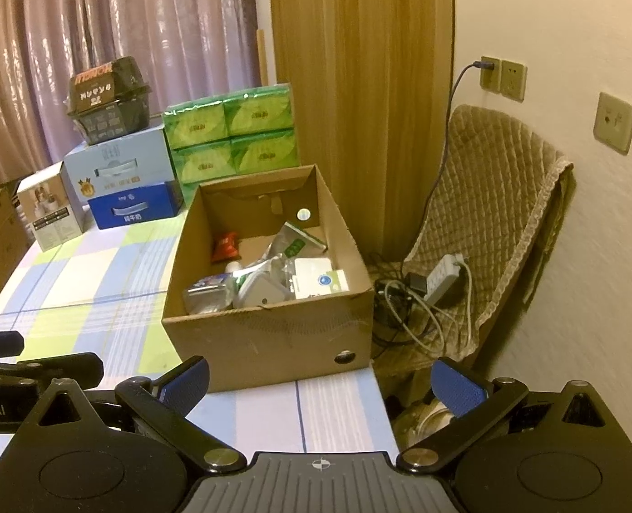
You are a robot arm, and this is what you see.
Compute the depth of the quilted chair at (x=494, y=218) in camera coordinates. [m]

approximately 0.694 meters

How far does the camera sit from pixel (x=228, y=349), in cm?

approximately 33.5 centimeters

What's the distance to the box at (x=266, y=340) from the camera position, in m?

approximately 0.334 meters

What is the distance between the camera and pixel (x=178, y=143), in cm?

approximately 63.0 centimeters

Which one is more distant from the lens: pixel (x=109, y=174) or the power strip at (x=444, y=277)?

the power strip at (x=444, y=277)

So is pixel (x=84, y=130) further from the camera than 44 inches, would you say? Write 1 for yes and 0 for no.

0

